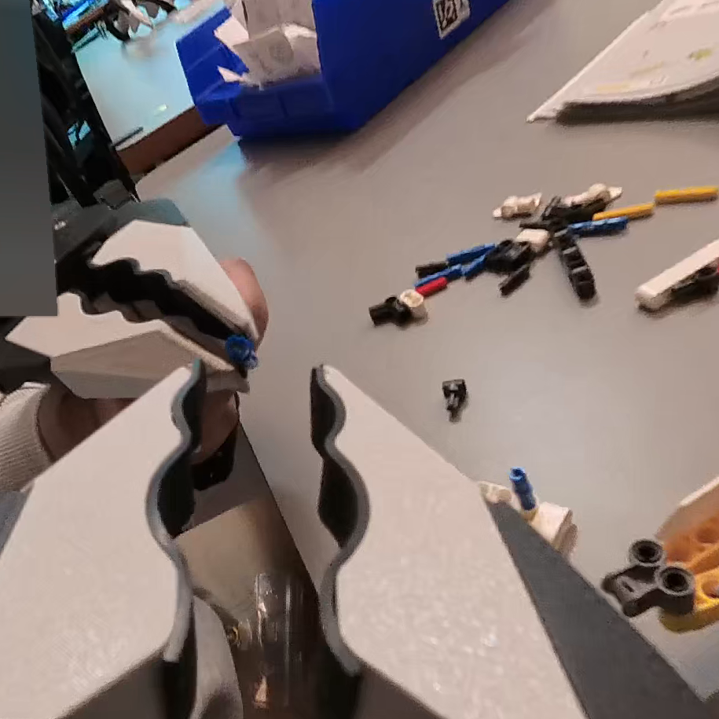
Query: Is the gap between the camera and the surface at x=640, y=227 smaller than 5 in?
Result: No
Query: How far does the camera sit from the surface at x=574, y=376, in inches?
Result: From the lens, the surface at x=574, y=376 is about 10.1 in away.
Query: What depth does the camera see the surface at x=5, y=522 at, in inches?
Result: The distance from the camera to the surface at x=5, y=522 is 3.1 in.
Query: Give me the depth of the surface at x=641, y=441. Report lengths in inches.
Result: In camera coordinates, the surface at x=641, y=441 has a depth of 8.8 in.
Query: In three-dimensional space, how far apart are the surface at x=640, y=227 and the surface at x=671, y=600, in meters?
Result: Measured in 3D, the distance from the surface at x=640, y=227 to the surface at x=671, y=600 is 0.209 m.
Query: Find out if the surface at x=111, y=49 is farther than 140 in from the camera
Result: No
